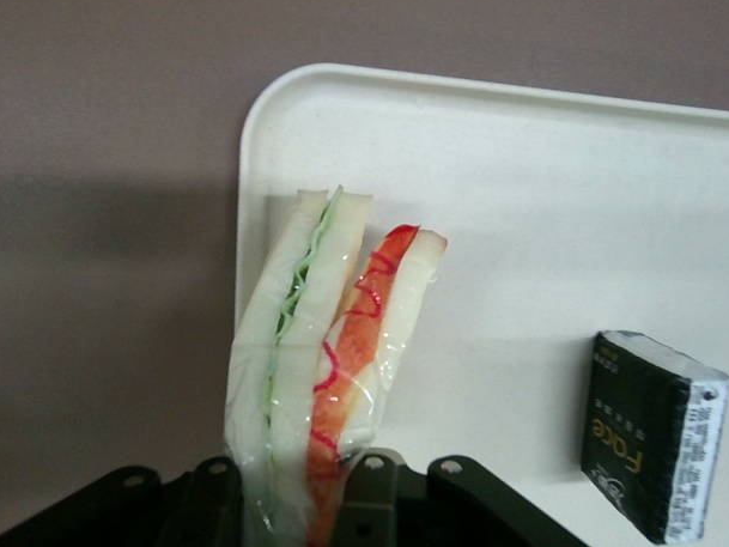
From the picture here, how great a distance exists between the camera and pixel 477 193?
0.205 meters

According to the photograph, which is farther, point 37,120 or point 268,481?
point 37,120

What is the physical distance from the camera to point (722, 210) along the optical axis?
22.0 cm

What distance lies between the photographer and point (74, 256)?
0.630ft

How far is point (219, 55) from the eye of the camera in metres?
0.184

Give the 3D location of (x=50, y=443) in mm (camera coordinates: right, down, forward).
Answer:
(-141, 76, 205)

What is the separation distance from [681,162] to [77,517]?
258 millimetres

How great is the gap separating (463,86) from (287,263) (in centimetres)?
11.1

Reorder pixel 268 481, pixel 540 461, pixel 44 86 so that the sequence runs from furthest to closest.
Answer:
pixel 540 461, pixel 44 86, pixel 268 481

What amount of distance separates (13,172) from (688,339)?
0.314m

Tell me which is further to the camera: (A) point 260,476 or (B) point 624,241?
(B) point 624,241

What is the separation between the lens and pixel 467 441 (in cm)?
22.7

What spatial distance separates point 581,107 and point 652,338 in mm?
118

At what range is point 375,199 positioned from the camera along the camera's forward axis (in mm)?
200

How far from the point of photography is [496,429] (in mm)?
228

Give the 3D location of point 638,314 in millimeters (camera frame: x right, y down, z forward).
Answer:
(133, 20, 225)

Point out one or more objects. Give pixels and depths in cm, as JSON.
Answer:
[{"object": "sandwich", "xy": [323, 366], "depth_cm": 12.4}, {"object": "cream tray", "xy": [528, 222], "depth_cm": 21.0}]

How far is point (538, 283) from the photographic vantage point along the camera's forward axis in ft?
0.709
